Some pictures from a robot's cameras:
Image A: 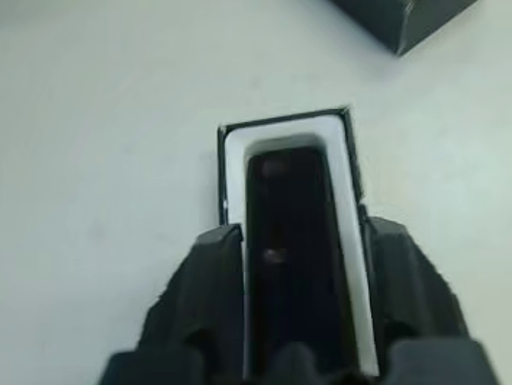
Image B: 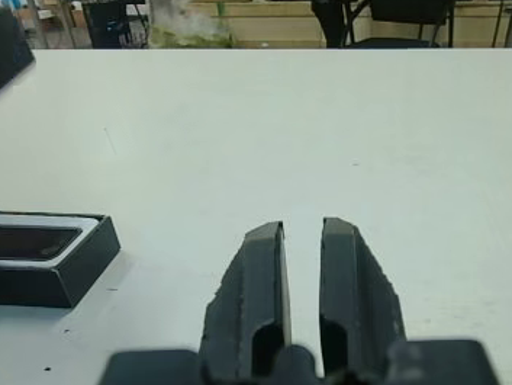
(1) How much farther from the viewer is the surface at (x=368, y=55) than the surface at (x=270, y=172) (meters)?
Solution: Just about 0.313 m.
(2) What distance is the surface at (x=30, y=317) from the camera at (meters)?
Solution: I'd estimate 0.198 m.
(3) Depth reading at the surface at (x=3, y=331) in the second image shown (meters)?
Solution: Looks like 0.192 m.
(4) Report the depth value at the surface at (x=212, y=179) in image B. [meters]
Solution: 0.312 m, roughly.
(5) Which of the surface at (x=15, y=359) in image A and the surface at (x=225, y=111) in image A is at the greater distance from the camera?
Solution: the surface at (x=225, y=111) in image A
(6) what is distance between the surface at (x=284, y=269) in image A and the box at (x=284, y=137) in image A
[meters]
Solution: That's roughly 0.050 m.
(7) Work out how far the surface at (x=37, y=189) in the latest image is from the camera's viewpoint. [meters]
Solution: I'd estimate 0.319 m.
